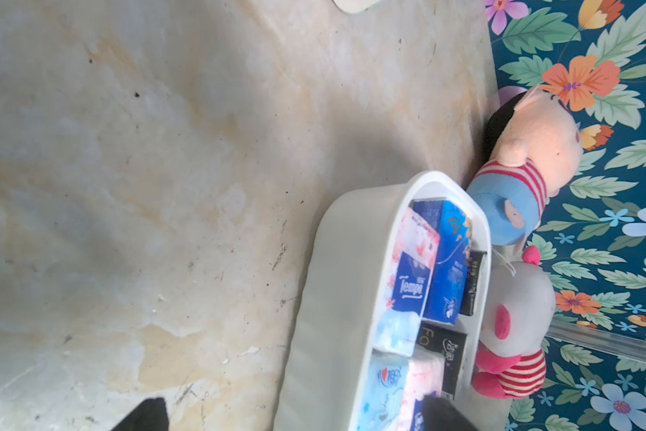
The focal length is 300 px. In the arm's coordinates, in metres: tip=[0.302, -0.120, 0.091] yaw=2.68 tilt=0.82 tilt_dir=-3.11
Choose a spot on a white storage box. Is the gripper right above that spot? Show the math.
White storage box: at (357, 232)
Going straight down, the gripper lands at: (195, 336)
Offset right in the picture ≈ 0.073 m
Offset up in the picture ≈ 0.048 m
Picture right, in the arm's axes = (cos(yaw), sin(yaw)) = (cos(2.68), sin(2.68)) = (-0.895, 0.445)
Picture up, in the arm's axes = (-sin(yaw), cos(yaw)) = (-0.445, -0.895)
Move = offset right * picture right + offset up * picture up = 0.073 * (-0.895, 0.445) + 0.048 * (-0.445, -0.895) = (-0.087, -0.010) m
Goal = tip + move = (0.302, -0.120) + (-0.087, -0.010) = (0.215, -0.130) m
Distance to move = sqrt((-0.087)^2 + (-0.010)^2) = 0.088 m
Lined up (within 0.02 m)? 0.088 >= 0.02, so no
